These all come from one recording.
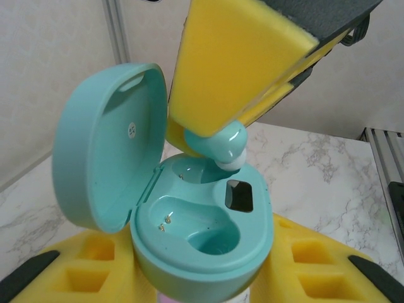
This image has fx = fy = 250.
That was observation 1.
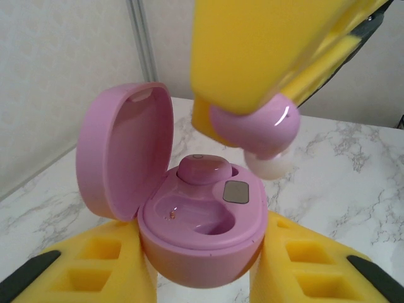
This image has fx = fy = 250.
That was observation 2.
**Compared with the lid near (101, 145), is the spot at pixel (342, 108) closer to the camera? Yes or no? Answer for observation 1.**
No.

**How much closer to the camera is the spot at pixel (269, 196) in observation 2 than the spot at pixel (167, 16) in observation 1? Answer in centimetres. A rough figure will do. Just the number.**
24

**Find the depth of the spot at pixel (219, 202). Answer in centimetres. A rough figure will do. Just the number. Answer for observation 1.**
7

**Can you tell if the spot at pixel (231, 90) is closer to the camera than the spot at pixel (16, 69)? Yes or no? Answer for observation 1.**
Yes.

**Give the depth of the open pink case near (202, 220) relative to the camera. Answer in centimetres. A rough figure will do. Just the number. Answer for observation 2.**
7

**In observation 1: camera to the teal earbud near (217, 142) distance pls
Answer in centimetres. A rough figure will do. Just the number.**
7

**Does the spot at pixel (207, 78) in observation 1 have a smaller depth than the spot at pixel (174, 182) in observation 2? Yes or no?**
Yes.

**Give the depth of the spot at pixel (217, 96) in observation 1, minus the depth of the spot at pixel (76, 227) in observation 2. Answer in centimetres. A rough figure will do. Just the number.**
-34

